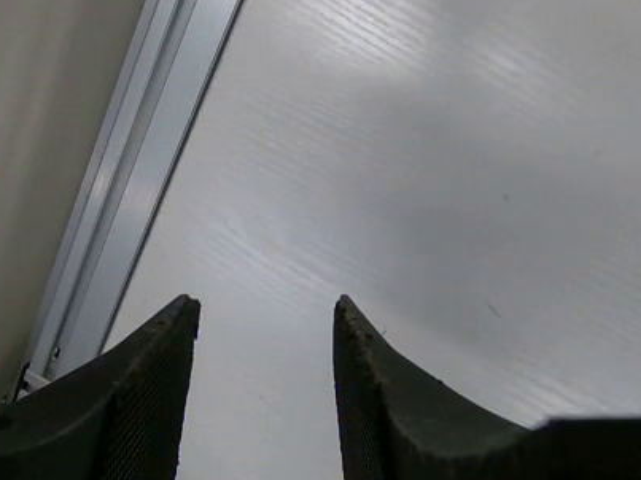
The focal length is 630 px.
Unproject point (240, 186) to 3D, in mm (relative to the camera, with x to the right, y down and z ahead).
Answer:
(-41, -27, 318)

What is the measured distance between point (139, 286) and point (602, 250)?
0.240 meters

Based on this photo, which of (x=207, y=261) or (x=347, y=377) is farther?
(x=207, y=261)

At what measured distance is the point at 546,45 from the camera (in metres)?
0.271

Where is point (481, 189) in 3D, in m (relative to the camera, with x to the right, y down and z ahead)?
(0.074, -0.023, 0.296)

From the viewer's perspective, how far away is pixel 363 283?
1.056 feet

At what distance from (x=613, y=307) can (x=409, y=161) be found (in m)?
0.118

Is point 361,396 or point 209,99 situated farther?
point 209,99

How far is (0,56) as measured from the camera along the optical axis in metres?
0.252

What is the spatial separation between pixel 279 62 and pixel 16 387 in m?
0.283

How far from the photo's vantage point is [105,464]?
2.99 inches

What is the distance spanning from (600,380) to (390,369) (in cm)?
25.4

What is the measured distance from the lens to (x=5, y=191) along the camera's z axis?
0.306 meters

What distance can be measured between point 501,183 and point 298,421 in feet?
0.570

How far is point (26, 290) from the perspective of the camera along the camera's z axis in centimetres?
37.2

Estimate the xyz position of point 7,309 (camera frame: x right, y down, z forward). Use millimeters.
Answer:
(-192, 42, 371)

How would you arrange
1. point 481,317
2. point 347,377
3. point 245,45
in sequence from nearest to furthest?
1. point 347,377
2. point 245,45
3. point 481,317

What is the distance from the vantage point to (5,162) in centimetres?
29.4

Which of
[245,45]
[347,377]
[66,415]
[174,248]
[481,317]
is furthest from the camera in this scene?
[174,248]

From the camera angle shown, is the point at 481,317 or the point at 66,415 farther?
the point at 481,317

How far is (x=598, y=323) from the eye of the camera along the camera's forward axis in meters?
0.305

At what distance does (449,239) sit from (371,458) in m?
0.235

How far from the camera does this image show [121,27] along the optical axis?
30.4 cm
